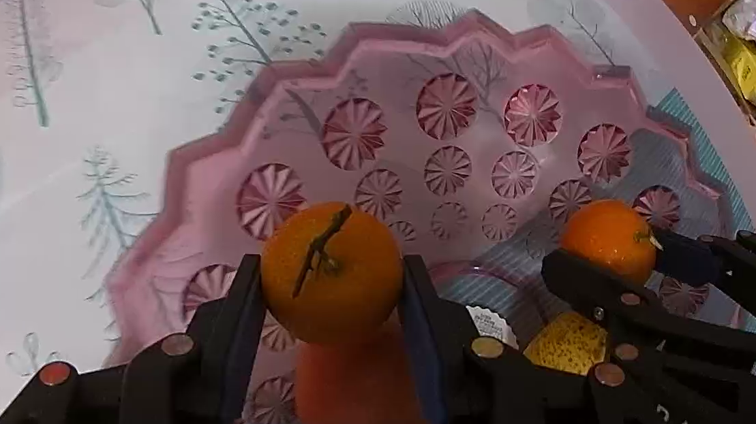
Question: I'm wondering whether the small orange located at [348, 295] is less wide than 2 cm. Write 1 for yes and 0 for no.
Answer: 0

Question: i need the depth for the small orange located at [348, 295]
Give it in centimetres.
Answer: 9.3 cm

